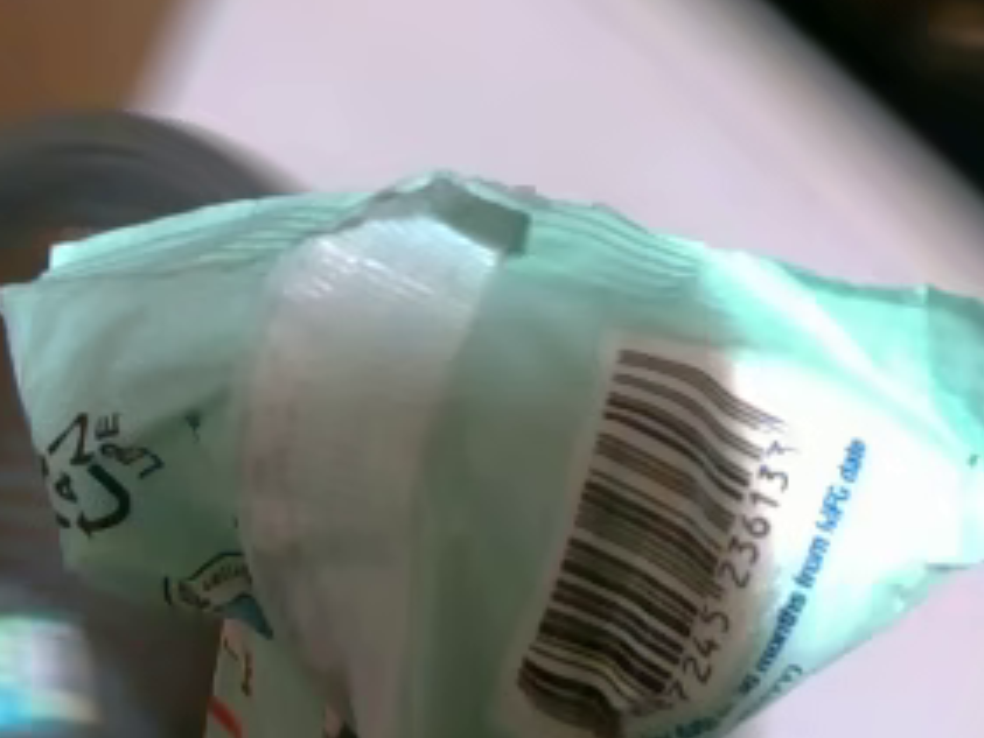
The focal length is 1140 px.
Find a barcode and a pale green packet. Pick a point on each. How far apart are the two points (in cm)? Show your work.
Barcode: pixel (684, 438), depth ≈ 7.7 cm
Pale green packet: pixel (562, 459), depth ≈ 7.9 cm
Difference across the image ≈ 0.8 cm
Depth difference = 7.9 − 7.7 = 0.2 cm
Distance = √(difference across the image² + depth difference²) = √(0.8² + 0.2²) = 0.8 cm
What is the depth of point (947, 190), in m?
0.49
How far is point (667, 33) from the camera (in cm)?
51.2
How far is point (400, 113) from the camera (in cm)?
57.1
